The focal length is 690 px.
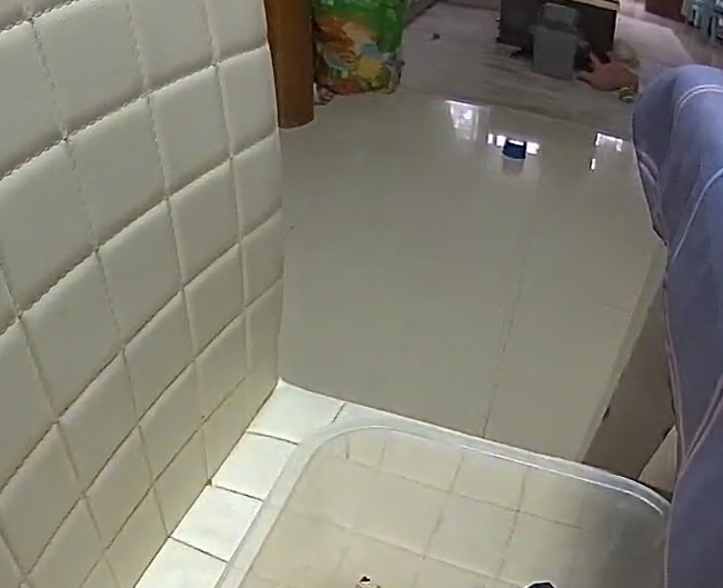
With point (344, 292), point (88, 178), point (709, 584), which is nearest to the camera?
point (709, 584)

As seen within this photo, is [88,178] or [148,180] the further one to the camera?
[148,180]

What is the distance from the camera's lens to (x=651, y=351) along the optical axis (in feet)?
2.055

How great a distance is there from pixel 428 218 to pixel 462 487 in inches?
58.87

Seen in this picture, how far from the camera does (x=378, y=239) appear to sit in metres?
1.722

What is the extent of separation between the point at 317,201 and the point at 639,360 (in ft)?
4.307

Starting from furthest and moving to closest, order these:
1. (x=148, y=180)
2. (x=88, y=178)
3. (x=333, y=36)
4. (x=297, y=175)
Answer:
(x=333, y=36)
(x=297, y=175)
(x=148, y=180)
(x=88, y=178)

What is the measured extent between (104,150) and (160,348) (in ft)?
0.438

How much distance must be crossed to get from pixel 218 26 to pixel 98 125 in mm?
113

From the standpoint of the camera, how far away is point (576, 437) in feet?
4.014

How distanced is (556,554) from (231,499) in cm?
26.0

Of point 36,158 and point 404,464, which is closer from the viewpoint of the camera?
point 36,158

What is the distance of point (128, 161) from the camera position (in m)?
0.338

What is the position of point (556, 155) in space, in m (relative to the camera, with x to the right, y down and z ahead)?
(0.681, -0.488, 2.274)

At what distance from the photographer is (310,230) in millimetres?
1733

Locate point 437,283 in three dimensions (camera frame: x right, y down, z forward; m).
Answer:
(0.174, -0.026, 1.579)

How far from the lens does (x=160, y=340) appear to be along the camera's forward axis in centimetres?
39.9

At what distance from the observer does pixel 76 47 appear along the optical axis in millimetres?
290

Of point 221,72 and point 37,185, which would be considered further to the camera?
point 221,72

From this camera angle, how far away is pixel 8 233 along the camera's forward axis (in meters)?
0.266

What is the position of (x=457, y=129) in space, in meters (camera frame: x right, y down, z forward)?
(0.348, -0.582, 2.369)

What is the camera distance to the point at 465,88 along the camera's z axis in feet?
9.007
